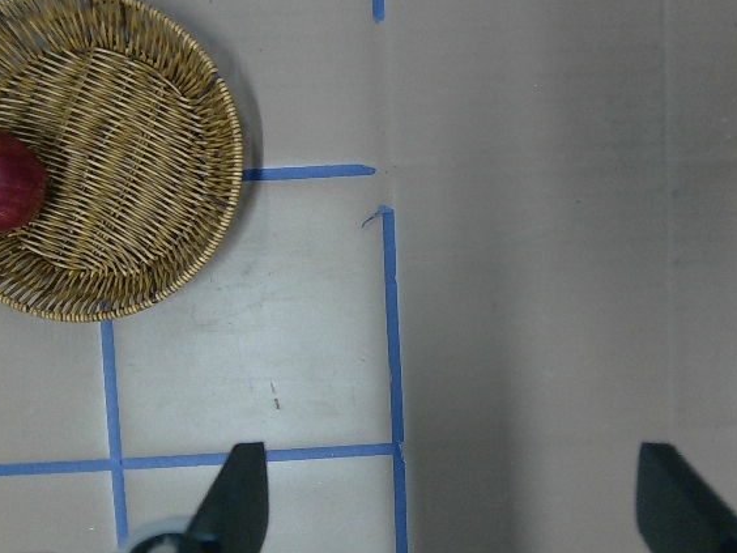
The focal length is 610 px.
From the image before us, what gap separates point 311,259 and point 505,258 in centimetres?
16.2

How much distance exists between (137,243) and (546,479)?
396 mm

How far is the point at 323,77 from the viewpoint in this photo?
49.8cm

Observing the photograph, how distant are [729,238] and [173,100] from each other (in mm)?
479

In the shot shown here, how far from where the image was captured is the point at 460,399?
51.5 centimetres

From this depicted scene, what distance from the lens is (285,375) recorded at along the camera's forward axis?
0.52 m

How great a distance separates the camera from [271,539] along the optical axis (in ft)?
1.72

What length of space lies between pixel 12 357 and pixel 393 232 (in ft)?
1.09

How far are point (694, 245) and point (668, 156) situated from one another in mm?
79

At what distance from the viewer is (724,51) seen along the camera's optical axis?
1.627 feet

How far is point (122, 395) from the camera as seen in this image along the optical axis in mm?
516

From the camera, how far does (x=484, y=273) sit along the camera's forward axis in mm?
508

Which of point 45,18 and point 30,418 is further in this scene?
point 30,418

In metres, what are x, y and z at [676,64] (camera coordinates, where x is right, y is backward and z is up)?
(0.258, -0.496, 0.178)

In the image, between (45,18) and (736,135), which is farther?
(736,135)

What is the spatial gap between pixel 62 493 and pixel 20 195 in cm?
25.3

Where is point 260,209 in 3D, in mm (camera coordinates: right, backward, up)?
(-89, -505, 55)

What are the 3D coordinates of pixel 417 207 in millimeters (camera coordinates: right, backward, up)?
(41, -504, 58)

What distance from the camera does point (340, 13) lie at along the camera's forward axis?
0.49 meters

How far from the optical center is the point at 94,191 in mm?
497
